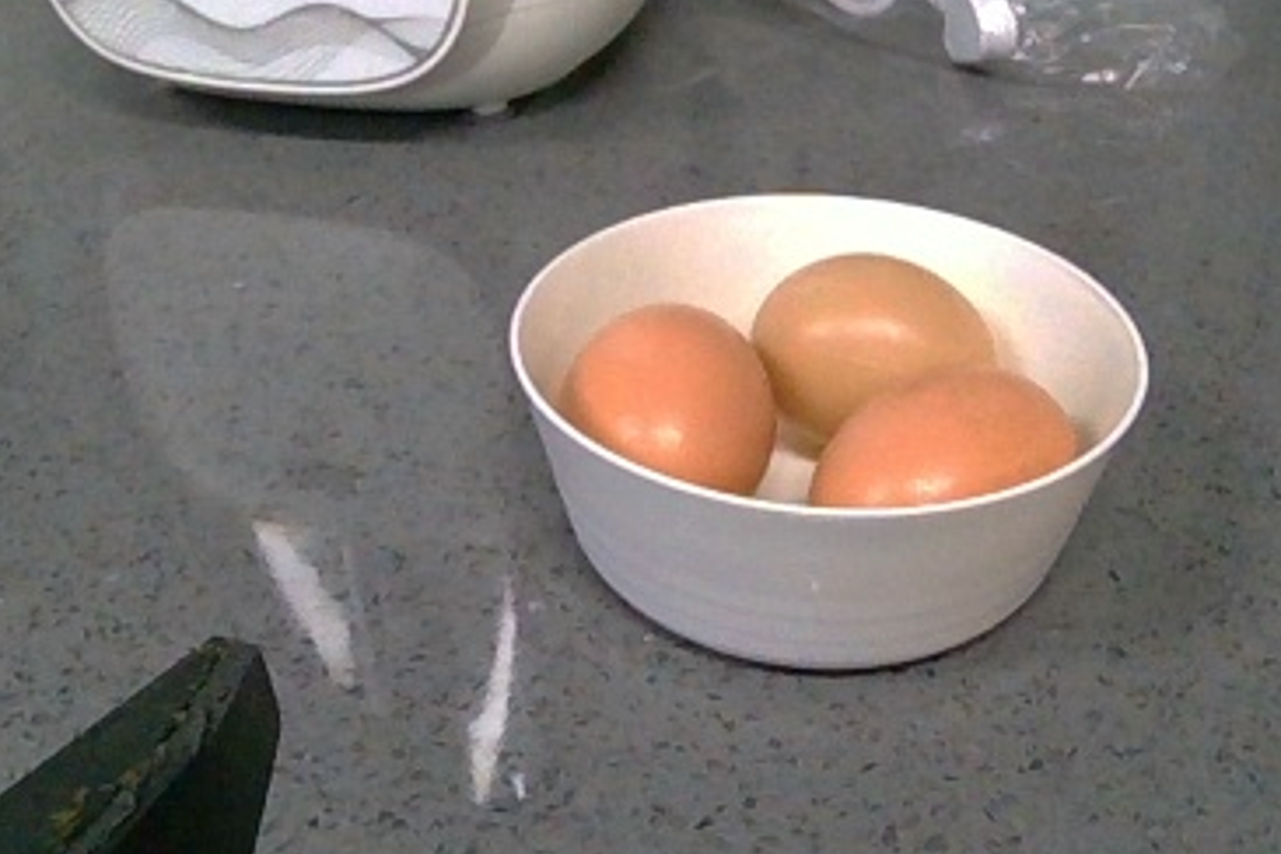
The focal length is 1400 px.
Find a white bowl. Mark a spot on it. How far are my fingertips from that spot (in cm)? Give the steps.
Where the fingertips would meet: at (813, 683), depth ~ 10.0 cm
White bowl: at (764, 579), depth ~ 22.8 cm
Ahead = object depth - fingertip depth = 22.8 - 10.0 = 12.8 cm
Right of the fingertips ~ 0.2 cm
Down from the fingertips ~ 1.2 cm
Distance = sqrt(ahead**2 + right**2 + down**2) = sqrt(12.8**2 + 0.2**2 + 1.2**2) = 12.9 cm
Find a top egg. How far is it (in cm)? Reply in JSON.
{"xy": [852, 327], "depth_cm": 27.9}
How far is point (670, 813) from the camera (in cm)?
22.3
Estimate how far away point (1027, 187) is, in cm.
44.4
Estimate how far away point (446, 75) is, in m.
0.438
